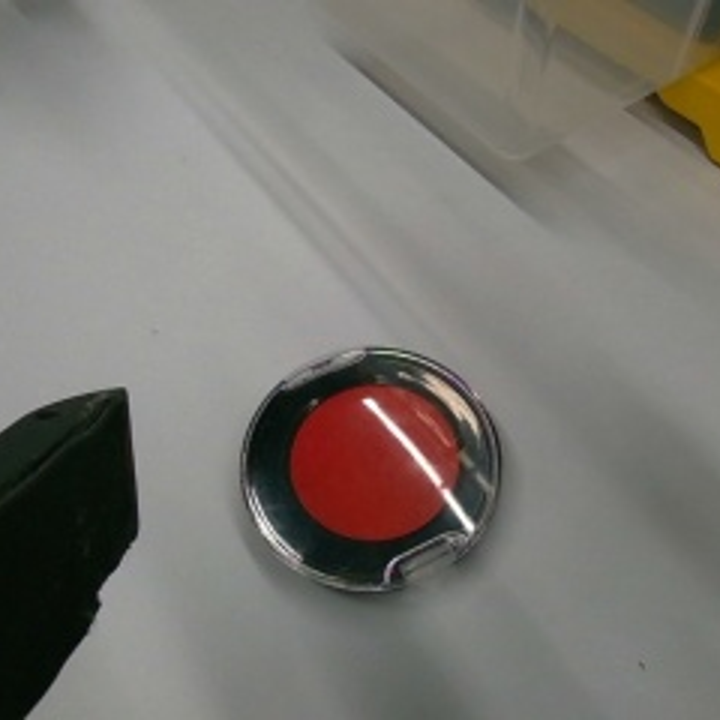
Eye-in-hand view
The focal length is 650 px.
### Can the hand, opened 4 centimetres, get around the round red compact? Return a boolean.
False

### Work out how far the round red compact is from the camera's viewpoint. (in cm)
15.6 centimetres.

